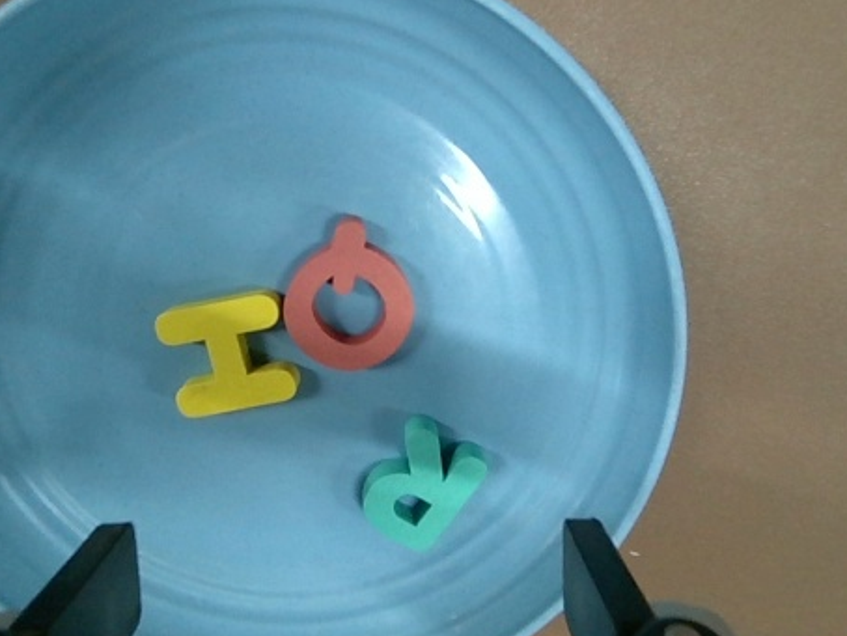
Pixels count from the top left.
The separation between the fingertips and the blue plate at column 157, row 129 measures 10.7 centimetres.
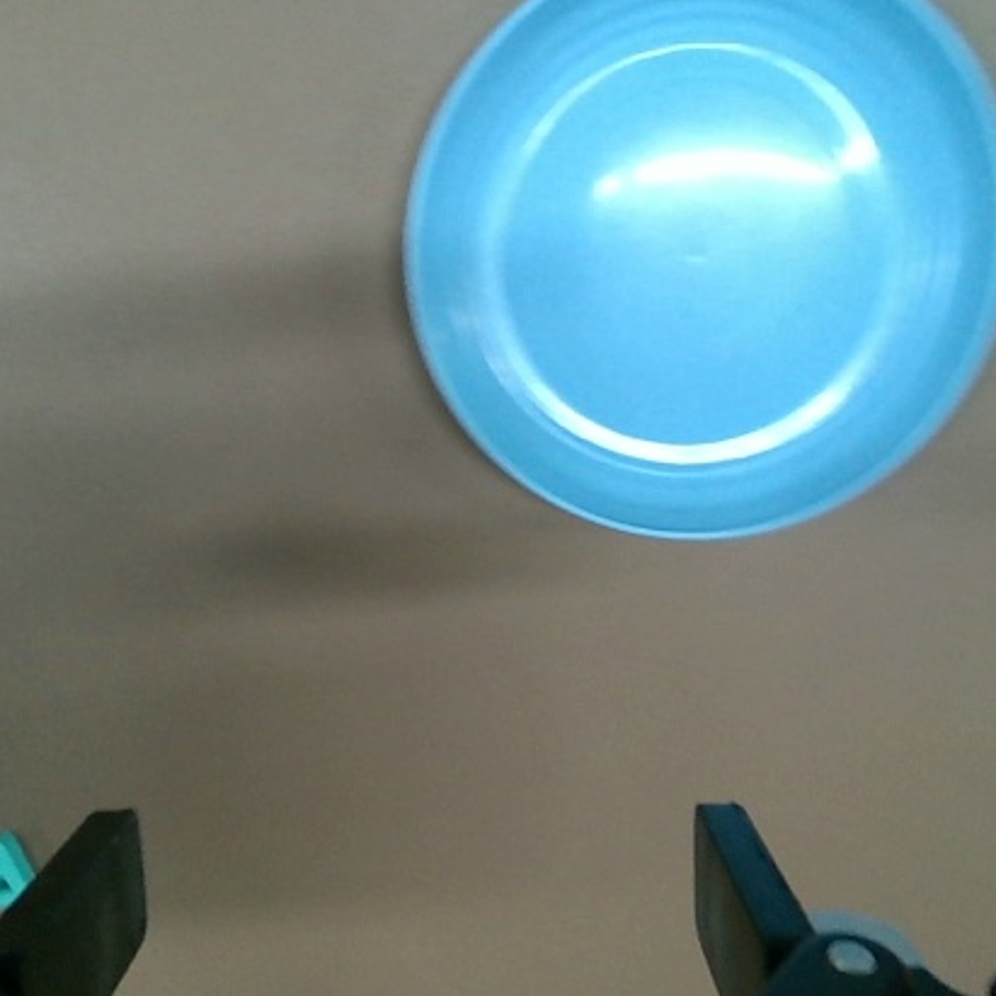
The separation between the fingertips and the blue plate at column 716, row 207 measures 24.1 centimetres.
